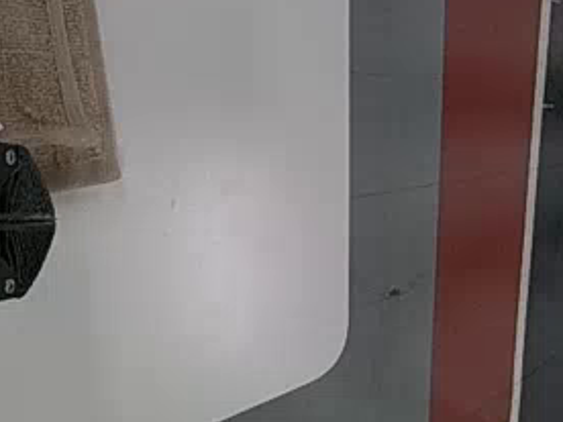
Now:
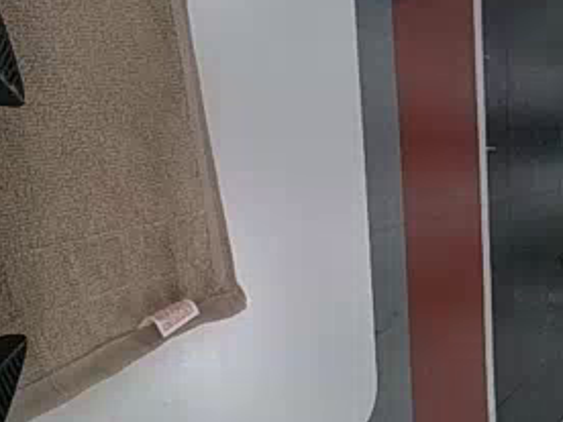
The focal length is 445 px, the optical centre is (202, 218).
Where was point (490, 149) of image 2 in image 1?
[547, 107]
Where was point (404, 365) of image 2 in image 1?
[426, 328]
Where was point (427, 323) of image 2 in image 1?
[455, 287]
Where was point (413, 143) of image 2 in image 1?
[457, 97]
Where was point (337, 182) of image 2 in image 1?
[313, 107]
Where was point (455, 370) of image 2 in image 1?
[482, 336]
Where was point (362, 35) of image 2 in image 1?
out of view
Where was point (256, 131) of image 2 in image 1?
[211, 41]
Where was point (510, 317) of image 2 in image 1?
[550, 287]
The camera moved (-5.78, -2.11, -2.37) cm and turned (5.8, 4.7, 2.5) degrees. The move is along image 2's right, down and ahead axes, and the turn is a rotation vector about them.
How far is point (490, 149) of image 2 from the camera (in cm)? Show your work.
Match in image 1: (547, 107)
Lens distortion: small
Without the rotation = (547, 107) rotated by (-5.8, -4.7, -2.5) degrees = (482, 146)
Shift in x = 482 − 490 = -8 px, too small to triangulate
Estimated depth ≈ 254.5 cm
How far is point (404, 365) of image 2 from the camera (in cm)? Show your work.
Match in image 1: (426, 328)
Lens distortion: small
Without the rotation = (426, 328) rotated by (-5.8, -4.7, -2.5) degrees = (393, 363)
Shift in x = 393 − 404 = -11 px
Pixels from centre = 393 − 202 = 191 px
Depth = (focal length × move right − pixels from centre × move ahead) ÷ shift = (445 × (-5.78) − 191 × (-2.37)) ÷ (-11) = (-2572.1 − (-452.67)) ÷ (-11) = -2119.43 ÷ (-11) = 192.7 cm
